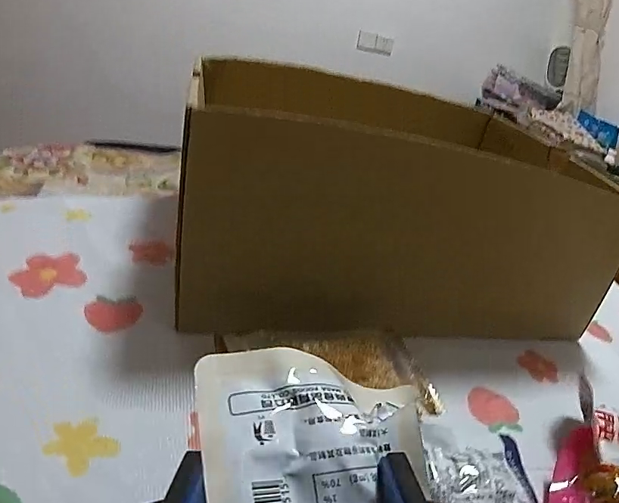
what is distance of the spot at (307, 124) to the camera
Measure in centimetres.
about 19.7 centimetres
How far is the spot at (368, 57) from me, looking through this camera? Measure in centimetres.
about 203.1 centimetres
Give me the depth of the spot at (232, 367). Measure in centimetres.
about 11.7 centimetres
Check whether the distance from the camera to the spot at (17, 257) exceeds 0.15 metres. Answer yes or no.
yes
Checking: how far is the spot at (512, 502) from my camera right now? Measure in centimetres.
about 17.1 centimetres
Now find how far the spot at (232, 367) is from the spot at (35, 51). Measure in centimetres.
about 213.3 centimetres
